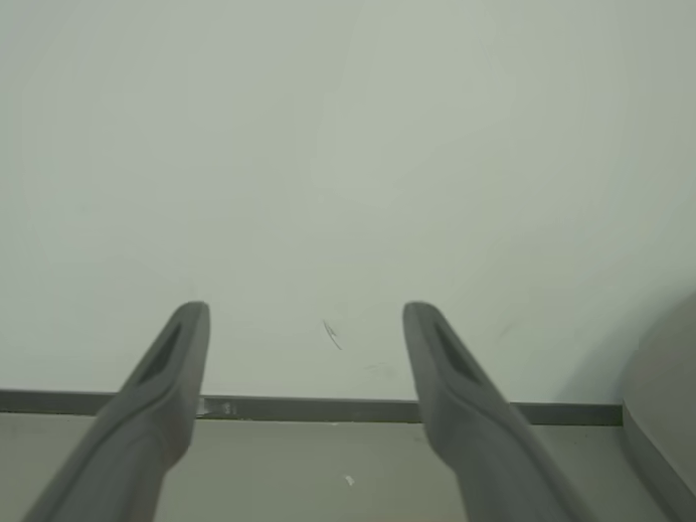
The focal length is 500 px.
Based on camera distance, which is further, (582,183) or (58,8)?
(582,183)

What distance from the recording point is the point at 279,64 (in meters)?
0.525

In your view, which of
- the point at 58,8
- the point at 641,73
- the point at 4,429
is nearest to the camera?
the point at 58,8

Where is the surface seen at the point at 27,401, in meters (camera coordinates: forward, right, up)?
(0.699, -0.475, -0.209)

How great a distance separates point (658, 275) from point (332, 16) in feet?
1.824

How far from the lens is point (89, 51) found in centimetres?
49.9

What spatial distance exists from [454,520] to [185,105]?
2.002ft

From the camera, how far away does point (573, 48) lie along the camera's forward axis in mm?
545

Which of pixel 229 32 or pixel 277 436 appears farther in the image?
pixel 277 436

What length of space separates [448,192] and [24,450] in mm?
655

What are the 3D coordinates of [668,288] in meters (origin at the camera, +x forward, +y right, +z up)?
(0.714, 0.447, -0.037)

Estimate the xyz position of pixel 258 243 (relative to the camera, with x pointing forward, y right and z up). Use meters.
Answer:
(0.629, -0.115, 0.023)

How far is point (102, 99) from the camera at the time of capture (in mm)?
524

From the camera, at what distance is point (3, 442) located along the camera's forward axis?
0.638 metres

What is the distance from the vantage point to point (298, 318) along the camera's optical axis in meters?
0.691

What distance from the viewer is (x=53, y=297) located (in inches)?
25.25

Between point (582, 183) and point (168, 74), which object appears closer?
point (168, 74)

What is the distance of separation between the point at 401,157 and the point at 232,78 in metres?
0.214

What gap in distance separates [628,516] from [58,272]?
2.732 feet

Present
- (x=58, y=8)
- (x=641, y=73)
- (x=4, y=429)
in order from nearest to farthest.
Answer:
(x=58, y=8), (x=641, y=73), (x=4, y=429)

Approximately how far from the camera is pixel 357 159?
1.921 feet

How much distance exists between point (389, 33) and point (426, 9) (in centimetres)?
4.5

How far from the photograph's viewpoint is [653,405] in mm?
675
